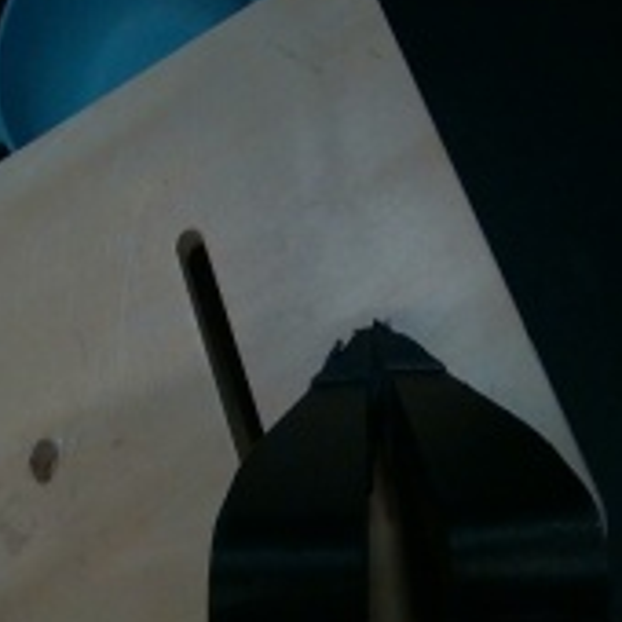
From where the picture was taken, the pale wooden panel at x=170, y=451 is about 153 mm away.
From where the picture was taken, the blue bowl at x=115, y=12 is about 292 mm away.
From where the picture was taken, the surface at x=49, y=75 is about 281 mm away.
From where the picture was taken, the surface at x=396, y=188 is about 155 mm away.
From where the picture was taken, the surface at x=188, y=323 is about 158 mm away.
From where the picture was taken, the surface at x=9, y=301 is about 169 mm away.
